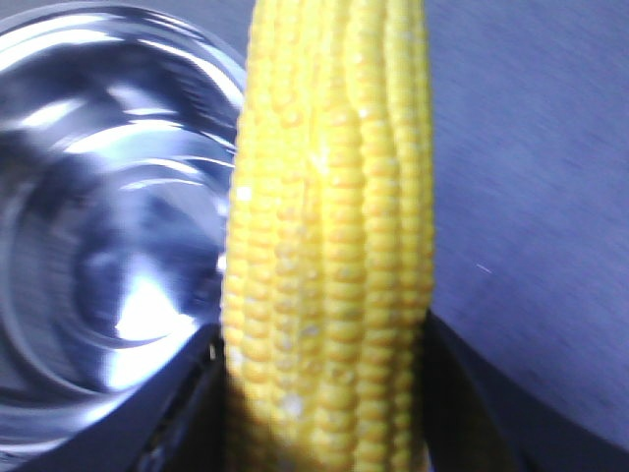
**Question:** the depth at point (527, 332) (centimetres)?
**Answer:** About 32.5 centimetres

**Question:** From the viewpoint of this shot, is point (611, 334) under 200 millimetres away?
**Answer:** No

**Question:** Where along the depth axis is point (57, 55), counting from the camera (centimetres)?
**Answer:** About 29.0 centimetres

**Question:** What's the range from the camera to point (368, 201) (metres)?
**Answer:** About 0.088 metres

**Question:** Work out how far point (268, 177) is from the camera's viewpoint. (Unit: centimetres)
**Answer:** About 9.1 centimetres

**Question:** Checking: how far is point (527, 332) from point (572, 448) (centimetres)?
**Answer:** About 28.7 centimetres

